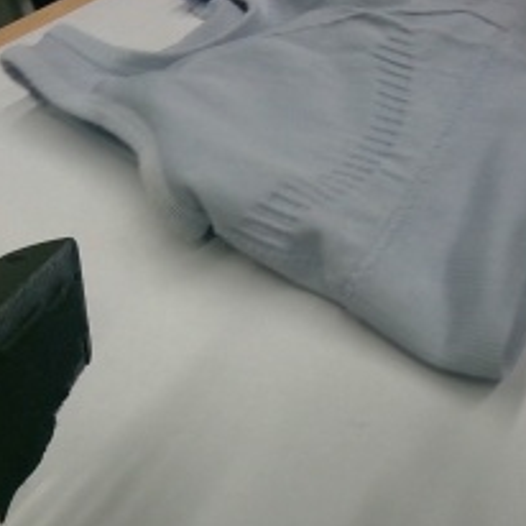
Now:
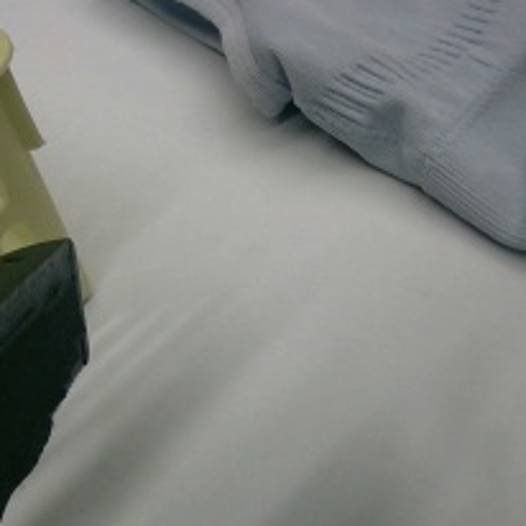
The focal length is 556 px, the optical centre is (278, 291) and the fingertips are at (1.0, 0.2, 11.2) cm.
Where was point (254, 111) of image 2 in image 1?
[176, 235]
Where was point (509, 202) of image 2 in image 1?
[432, 324]
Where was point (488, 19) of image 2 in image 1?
[397, 130]
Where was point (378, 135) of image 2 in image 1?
[299, 259]
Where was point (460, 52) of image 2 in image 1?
[373, 167]
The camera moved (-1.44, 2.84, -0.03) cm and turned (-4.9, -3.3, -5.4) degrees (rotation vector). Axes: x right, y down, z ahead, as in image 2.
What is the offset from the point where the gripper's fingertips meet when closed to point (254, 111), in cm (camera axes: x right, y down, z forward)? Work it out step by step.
In image 1: (176, 235)
Lens distortion: small
With the camera's turn undone = (176, 235) rotated by (4.9, 3.3, 5.4) degrees = (216, 179)
Parallax in y = 179 - 111 = 68 px
Pixels from centre = 179 - 291 = -112 px
Depth = (focal length × move down - pixels from centre × move ahead) / parallax = (556 × 2.84 - (-112) × (-0.03)) / 68 = (1579.04 - 3.36) / 68 = 1575.68 / 68 = 23.2 cm
Right of the camera = (x - centre x) × depth / focal length = (254 - 278) × 23.2 / 556 = -1.0 cm
Down from the camera = (y - centre y) × depth / focal length = (111 - 291) × 23.2 / 556 = -7.5 cm
From the fingertips = (right, down, depth) - fingertips = (-1.0, -7.5, 23.2) - (1.0, 0.2, 11.2) = (-2.0, -7.7, 12.0) cm
Between the fingers? no
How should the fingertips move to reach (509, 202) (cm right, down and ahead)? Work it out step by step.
In image 1: (432, 324)
Lens distortion: small
With the camera's turn undone = (432, 324) rotated by (4.9, 3.3, 5.4) degrees = (465, 293)
Parallax in y = 293 - 202 = 91 px
Pixels from centre = 293 - 291 = 2 px
Depth = (focal length × move down - pixels from centre × move ahead) / parallax = (556 × 2.84 - 2 × (-0.03)) / 91 = (1579.04 - (-0.06)) / 91 = 1579.1 / 91 = 17.4 cm
Right of the camera = (x - centre x) × depth / focal length = (509 - 278) × 17.4 / 556 = 7.2 cm
Down from the camera = (y - centre y) × depth / focal length = (202 - 291) × 17.4 / 556 = -2.8 cm
From the fingertips = (right, down, depth) - fingertips = (7.2, -2.8, 17.4) - (1.0, 0.2, 11.2) = (6.2, -3.0, 6.2) cm
Between the fingers? no
